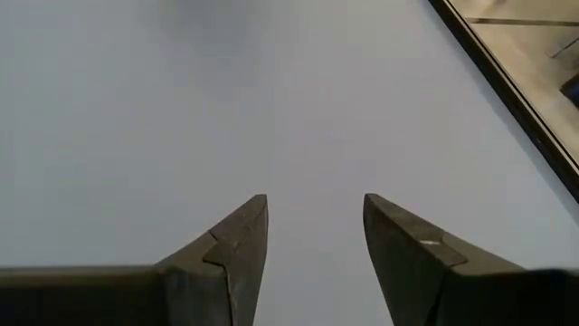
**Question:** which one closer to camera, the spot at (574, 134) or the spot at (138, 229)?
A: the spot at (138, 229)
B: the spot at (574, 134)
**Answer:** A

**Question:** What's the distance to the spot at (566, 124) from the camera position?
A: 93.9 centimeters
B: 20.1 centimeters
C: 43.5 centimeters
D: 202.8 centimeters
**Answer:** D

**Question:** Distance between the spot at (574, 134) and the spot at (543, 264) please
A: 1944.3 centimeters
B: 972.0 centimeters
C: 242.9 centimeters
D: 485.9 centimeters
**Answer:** C

